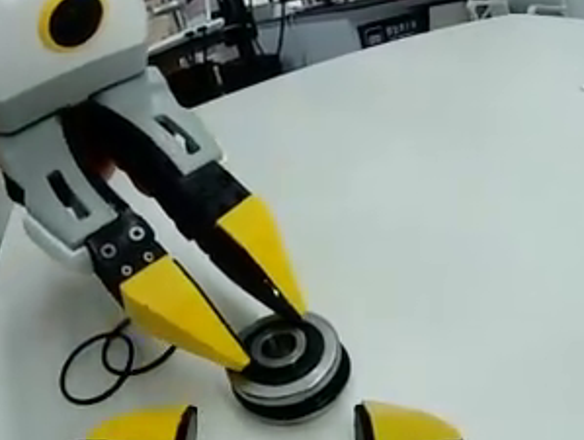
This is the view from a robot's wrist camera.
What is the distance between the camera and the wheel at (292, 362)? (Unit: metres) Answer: 0.134 m.
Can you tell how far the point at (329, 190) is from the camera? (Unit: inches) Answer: 10.8 in.
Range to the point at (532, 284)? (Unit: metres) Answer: 0.157 m.
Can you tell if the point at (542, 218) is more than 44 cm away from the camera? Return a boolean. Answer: False
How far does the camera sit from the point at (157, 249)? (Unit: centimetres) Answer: 13.9 cm.
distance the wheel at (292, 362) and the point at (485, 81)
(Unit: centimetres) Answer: 41.7 cm.
